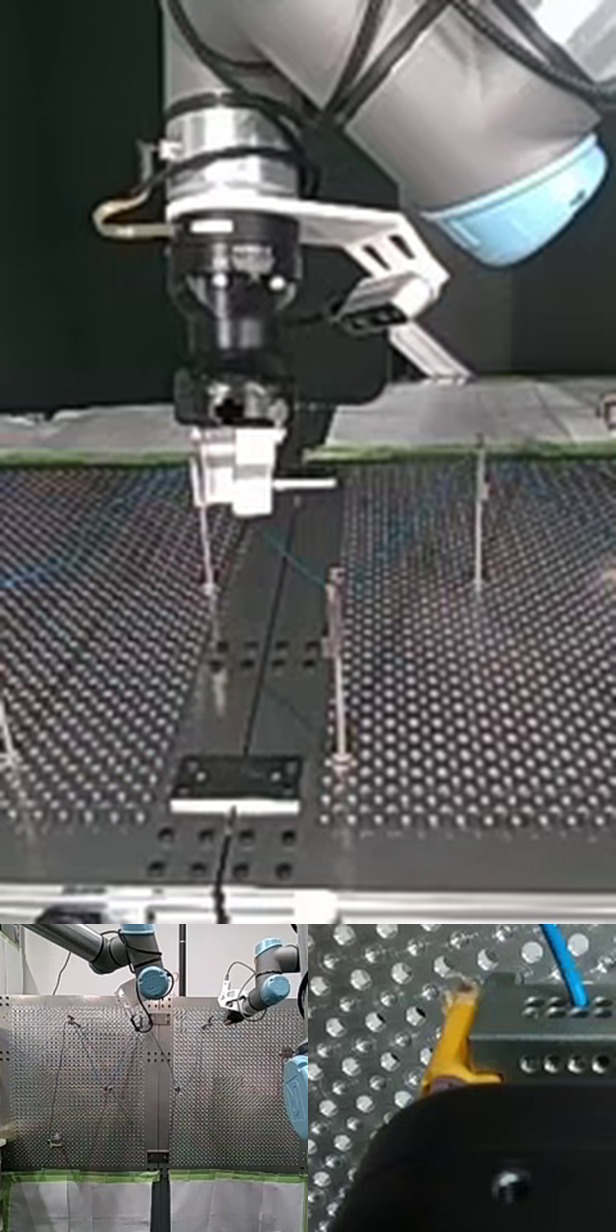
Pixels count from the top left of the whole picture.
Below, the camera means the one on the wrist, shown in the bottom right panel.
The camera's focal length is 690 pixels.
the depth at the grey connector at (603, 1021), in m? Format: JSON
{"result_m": 0.122}
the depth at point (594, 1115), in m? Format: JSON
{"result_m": 0.090}
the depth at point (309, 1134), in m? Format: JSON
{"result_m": 0.372}
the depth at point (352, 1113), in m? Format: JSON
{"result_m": 0.358}
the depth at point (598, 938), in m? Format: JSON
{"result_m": 0.283}
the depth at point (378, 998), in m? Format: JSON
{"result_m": 0.325}
